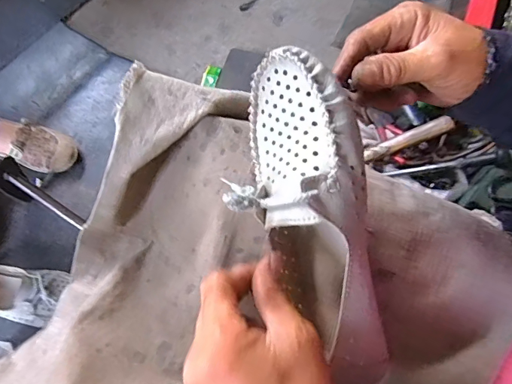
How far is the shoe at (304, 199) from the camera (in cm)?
30.1
